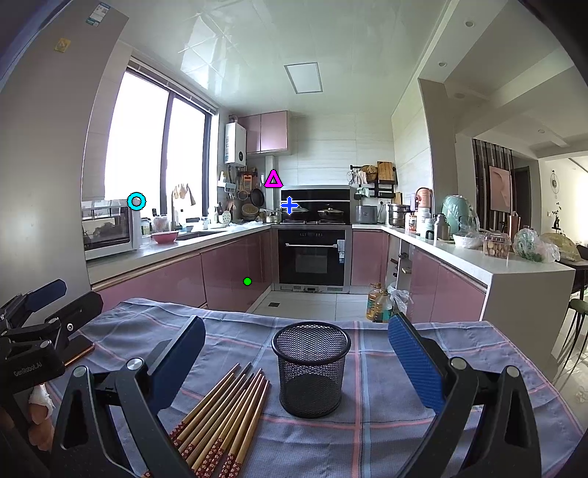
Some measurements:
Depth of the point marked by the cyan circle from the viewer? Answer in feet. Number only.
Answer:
2.8
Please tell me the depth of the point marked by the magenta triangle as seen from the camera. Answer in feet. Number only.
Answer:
9.5
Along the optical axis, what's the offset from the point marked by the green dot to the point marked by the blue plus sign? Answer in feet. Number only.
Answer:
2.9
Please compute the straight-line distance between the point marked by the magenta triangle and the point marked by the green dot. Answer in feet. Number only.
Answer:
5.2
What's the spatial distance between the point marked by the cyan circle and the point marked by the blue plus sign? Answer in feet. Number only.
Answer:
7.0
